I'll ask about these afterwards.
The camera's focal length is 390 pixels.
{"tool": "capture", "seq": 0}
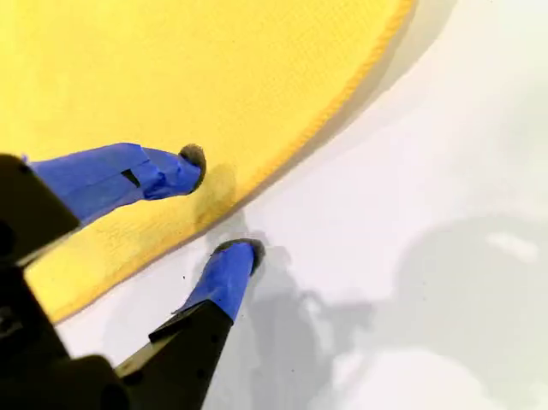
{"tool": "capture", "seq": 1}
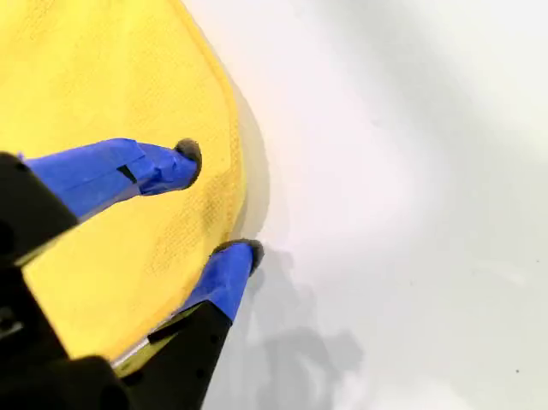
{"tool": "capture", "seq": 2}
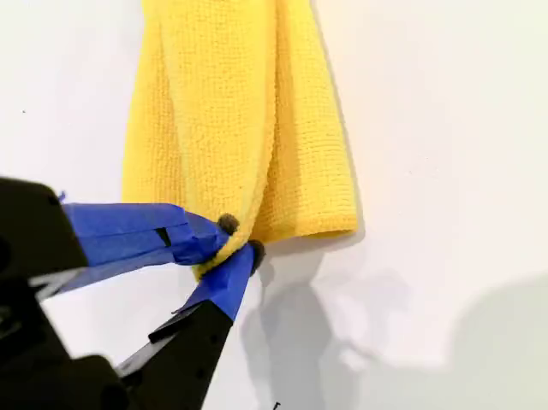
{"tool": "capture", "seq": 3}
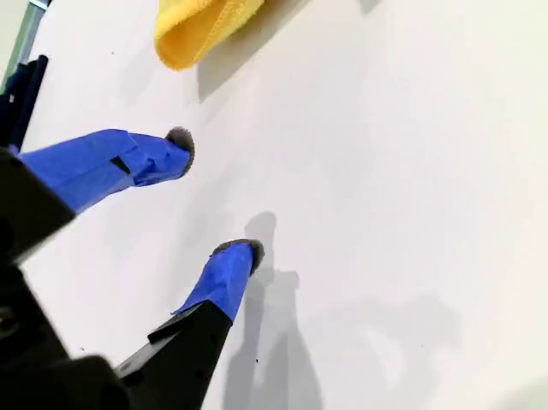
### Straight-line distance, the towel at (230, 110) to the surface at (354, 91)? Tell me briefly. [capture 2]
Best guess: 5.2 cm.

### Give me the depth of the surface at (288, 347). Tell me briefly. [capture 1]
About 17.4 cm from the camera.

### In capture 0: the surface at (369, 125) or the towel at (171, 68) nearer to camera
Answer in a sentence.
The surface at (369, 125) is in front.

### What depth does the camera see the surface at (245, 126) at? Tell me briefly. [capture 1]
Roughly 18.1 cm.

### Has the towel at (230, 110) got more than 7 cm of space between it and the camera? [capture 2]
yes

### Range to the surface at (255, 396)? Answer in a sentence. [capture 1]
The depth is 17.7 cm.

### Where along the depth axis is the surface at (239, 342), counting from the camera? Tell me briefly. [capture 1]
Approximately 18.0 cm.

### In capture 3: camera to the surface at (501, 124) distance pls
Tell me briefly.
Roughly 12.4 cm.

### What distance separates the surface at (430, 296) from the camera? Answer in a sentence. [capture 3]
The camera is 12.6 cm from the surface at (430, 296).

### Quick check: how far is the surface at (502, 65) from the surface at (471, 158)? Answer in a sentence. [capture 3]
It comes to 3.3 cm.

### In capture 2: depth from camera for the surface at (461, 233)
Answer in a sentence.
Its depth is about 14.4 cm.

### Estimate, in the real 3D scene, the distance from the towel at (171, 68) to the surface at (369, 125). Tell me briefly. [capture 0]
Around 9.3 cm.

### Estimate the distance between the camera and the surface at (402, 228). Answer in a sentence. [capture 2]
It's 15.3 cm away.

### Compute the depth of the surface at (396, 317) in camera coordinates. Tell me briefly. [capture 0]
13.6 cm.

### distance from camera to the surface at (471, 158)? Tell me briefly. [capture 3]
Somewhere near 12.8 cm.

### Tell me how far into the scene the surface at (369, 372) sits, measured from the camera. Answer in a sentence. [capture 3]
That's 13.3 cm.

